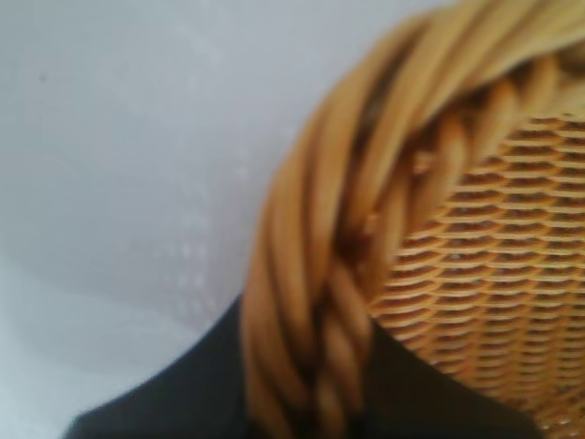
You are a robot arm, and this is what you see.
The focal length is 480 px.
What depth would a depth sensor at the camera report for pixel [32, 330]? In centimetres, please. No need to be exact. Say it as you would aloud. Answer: Seventeen centimetres
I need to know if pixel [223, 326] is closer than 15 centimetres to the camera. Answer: Yes
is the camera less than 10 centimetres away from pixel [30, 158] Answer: No
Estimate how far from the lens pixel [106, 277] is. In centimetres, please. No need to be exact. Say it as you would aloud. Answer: Seventeen centimetres
